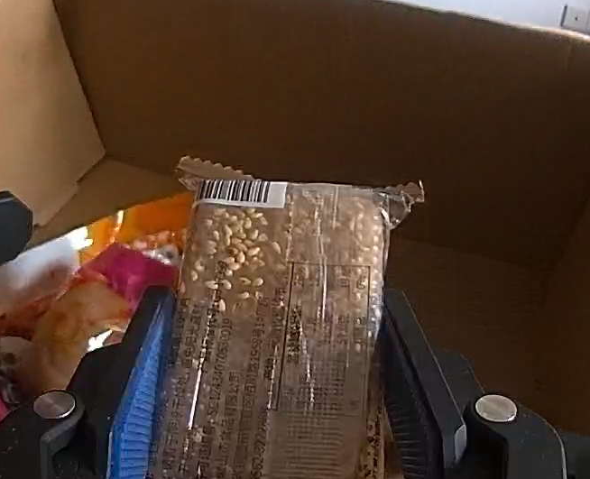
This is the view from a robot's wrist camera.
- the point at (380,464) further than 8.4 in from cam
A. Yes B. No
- B
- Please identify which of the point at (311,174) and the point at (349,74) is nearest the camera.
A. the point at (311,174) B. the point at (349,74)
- B
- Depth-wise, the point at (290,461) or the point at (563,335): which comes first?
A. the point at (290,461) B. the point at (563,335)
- A
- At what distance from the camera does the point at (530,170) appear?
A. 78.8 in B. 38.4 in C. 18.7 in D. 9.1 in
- D
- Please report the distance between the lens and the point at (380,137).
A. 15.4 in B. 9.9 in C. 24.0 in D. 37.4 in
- B
